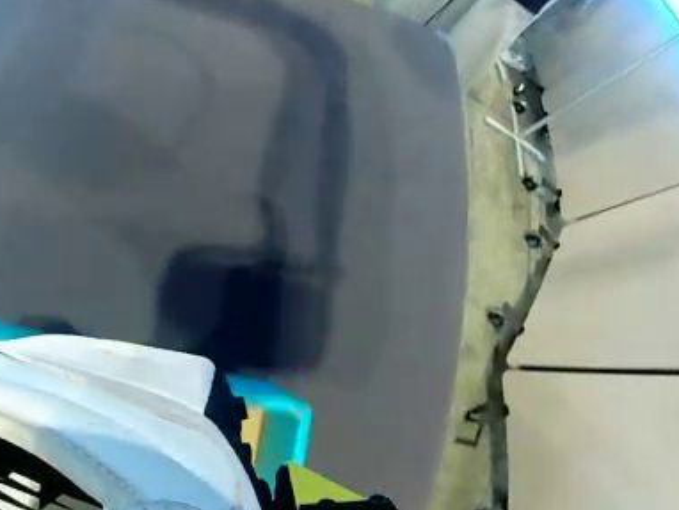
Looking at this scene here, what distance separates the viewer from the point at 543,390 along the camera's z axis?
109.3 cm

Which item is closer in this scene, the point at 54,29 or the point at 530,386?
the point at 54,29

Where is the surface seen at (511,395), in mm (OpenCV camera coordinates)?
(671, 483, 1246)

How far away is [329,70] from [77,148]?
362mm

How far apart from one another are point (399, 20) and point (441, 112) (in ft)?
0.715

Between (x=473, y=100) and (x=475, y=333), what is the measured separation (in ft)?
3.786

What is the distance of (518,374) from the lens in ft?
4.000

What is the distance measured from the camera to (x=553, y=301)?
4.348 ft

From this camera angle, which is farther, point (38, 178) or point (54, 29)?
point (54, 29)

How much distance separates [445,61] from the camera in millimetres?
612

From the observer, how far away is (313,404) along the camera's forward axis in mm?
391

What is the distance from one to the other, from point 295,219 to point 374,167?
13.5 centimetres

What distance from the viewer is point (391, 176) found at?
19.58 inches

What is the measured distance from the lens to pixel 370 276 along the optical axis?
0.450 metres

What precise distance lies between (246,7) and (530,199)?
1.632 meters

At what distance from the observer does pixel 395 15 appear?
23.93 inches

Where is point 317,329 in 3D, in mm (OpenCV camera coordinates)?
(-24, 83, 412)

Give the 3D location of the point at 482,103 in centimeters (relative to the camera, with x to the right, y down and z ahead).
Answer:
(77.6, -80.1, 176.6)

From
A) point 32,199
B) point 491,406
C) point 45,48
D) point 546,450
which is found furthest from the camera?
point 491,406

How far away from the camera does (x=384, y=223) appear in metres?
0.475

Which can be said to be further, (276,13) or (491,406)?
(491,406)

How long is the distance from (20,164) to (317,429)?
49.3cm

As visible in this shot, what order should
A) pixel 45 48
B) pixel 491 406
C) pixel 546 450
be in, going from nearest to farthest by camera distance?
pixel 45 48
pixel 546 450
pixel 491 406
